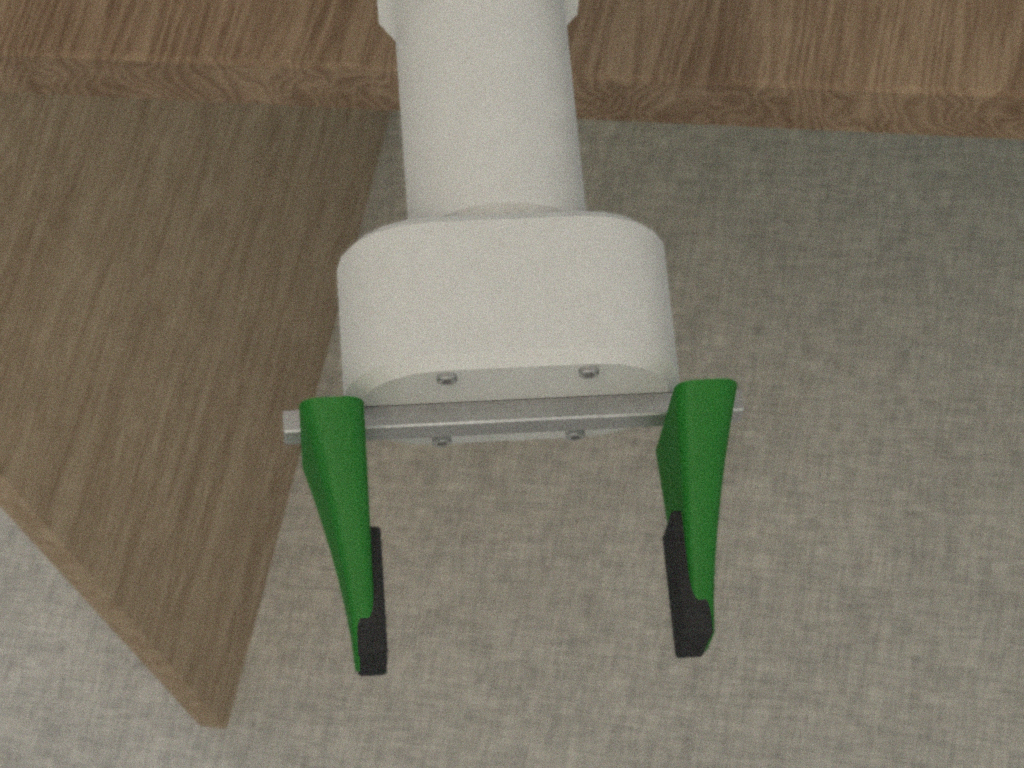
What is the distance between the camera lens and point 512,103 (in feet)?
1.952

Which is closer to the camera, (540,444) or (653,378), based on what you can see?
(653,378)

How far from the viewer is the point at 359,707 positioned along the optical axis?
160.9 centimetres

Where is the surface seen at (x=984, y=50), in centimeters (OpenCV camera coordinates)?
(16.4, -11.6, 82.6)

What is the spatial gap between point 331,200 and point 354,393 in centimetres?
117.3

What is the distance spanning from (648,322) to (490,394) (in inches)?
1.66

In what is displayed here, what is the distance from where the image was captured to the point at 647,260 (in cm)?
58.3

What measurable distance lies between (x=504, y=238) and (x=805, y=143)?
1.204 meters

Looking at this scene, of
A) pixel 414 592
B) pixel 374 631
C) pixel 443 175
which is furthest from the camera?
pixel 414 592

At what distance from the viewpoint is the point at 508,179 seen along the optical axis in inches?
23.06

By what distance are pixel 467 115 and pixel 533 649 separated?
1038 mm

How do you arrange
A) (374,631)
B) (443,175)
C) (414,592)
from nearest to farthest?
(374,631) < (443,175) < (414,592)

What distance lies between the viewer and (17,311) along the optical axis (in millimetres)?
1292

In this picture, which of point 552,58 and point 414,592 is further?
point 414,592

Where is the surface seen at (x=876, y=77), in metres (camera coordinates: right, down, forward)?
(0.127, -0.107, 0.830)

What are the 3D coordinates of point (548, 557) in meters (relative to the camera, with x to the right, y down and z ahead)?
(0.025, 0.119, 1.633)

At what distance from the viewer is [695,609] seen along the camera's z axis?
556 mm

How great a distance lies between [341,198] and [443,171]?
117.4 cm

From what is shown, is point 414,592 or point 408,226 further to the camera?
point 414,592

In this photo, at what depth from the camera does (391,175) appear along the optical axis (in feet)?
5.962

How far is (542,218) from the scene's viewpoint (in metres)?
0.579

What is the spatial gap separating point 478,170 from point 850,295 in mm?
1122

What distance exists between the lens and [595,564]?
5.325ft
